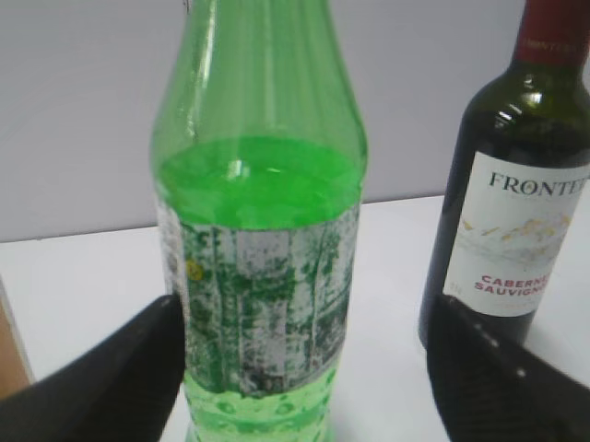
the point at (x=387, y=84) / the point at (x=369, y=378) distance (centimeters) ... 25.0
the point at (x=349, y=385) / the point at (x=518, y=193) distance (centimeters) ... 13.5
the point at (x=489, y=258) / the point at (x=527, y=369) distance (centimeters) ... 15.4
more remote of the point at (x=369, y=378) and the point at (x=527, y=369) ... point at (x=369, y=378)
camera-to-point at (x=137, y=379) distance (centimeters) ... 8.9
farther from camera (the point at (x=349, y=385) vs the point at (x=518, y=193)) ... point at (x=349, y=385)
